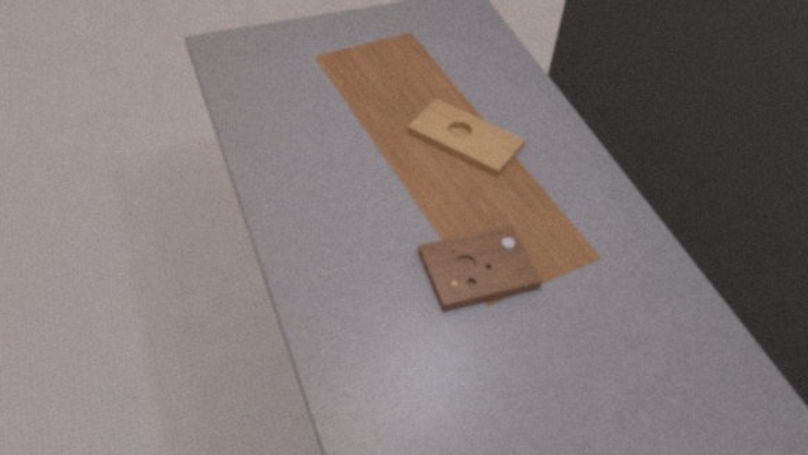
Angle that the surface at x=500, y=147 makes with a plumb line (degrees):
90
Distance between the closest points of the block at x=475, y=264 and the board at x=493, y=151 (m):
0.131
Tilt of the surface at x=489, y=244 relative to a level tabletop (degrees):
0
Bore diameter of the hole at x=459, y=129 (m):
0.046
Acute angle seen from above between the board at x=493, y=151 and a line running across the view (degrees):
34
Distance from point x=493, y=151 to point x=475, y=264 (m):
0.268
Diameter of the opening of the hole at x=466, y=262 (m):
0.033
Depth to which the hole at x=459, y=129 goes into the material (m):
0.016
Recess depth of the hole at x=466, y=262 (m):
0.008
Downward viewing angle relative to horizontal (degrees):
49
